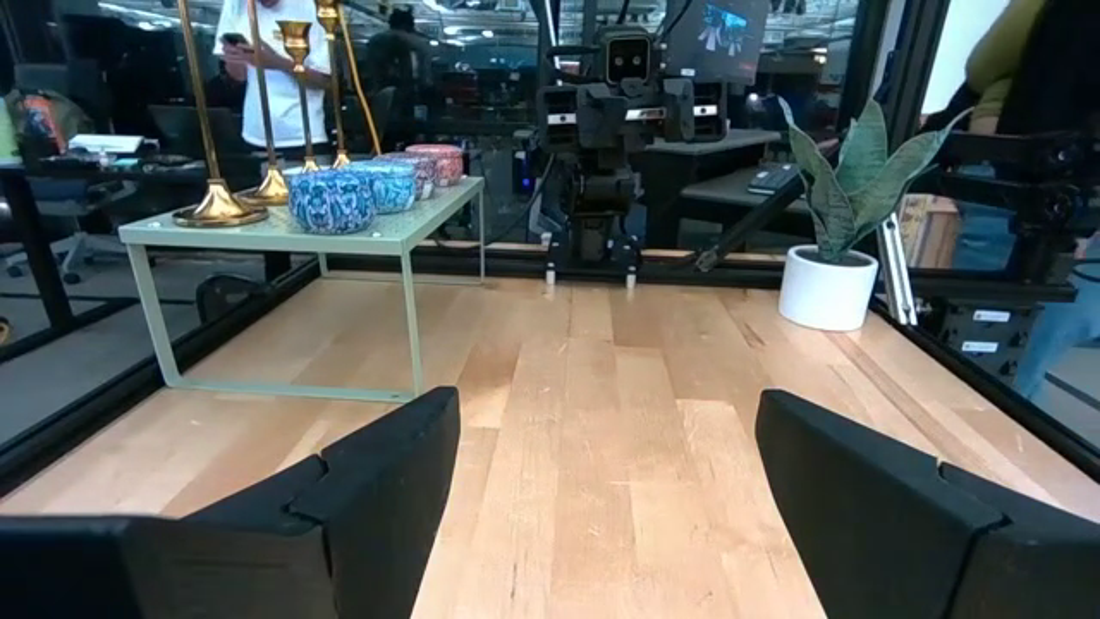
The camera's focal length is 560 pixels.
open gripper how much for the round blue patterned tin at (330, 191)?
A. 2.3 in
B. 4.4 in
A.

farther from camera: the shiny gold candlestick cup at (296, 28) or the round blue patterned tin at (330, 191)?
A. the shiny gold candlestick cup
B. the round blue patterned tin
A.

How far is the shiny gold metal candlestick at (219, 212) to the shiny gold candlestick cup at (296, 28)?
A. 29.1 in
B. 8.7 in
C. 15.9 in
B.

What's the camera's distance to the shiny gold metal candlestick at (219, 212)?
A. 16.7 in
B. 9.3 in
A.

